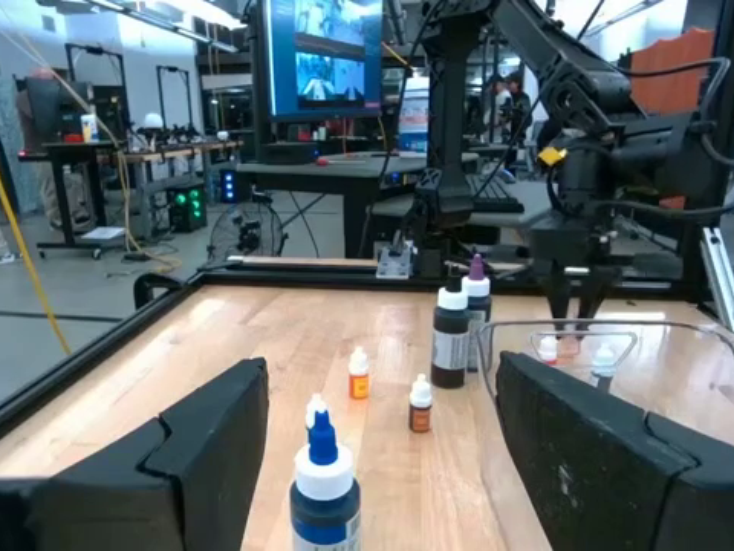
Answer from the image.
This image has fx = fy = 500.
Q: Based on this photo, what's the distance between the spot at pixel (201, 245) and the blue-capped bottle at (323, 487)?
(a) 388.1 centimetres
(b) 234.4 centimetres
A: a
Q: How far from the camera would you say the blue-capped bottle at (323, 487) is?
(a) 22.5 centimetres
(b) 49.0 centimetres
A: a
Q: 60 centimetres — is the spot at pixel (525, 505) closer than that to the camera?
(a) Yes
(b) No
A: a
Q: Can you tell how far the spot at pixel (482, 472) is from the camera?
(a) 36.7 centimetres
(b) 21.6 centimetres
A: a
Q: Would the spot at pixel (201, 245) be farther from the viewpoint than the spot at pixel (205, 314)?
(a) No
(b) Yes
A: b
